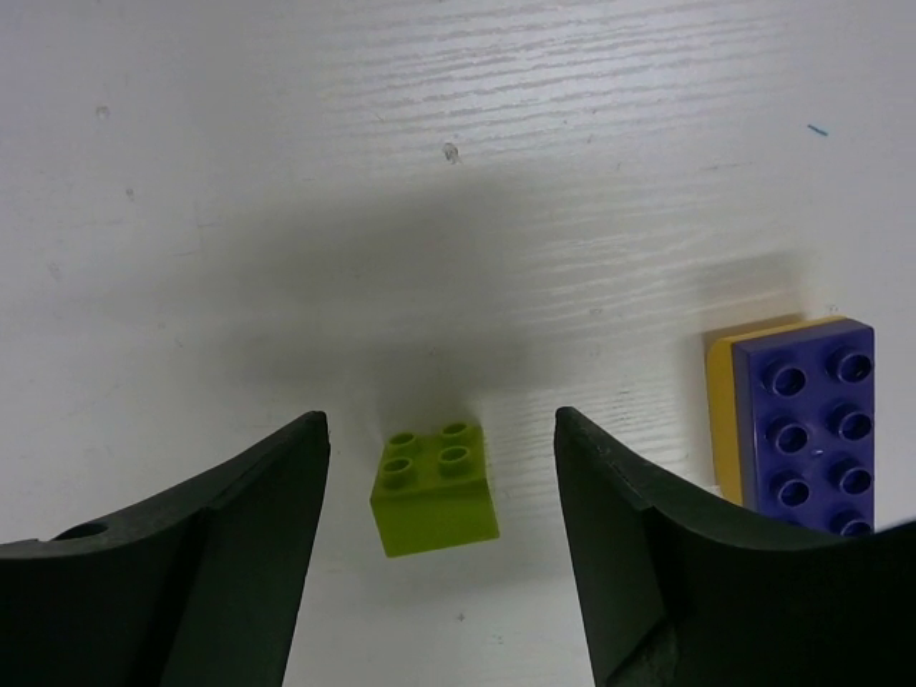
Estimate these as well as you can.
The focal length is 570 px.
**If you flipped this picture across its horizontal axis, on which side of the lime brick at column 434, row 487 would the purple-blue brick at column 805, row 415 be: right or left?**
Right

**Moving the yellow plate at column 722, row 415 away from the photo's centre by pushing: which side is the pusher on, left or right?**
Left

